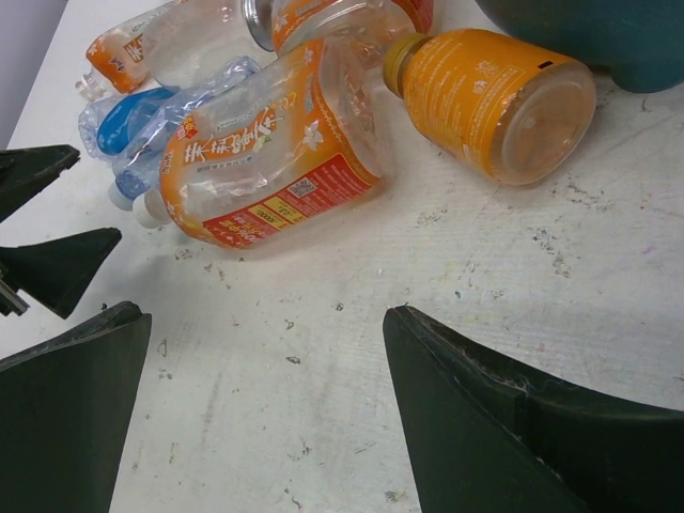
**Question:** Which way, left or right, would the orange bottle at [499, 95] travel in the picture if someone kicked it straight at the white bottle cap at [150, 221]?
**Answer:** Left

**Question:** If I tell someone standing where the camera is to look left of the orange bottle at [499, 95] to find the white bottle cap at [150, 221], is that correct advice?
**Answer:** Yes

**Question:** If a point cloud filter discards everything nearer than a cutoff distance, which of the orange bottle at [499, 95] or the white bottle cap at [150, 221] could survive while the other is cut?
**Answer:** The white bottle cap

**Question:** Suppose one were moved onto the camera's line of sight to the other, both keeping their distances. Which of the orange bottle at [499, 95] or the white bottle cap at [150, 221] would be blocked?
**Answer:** The white bottle cap

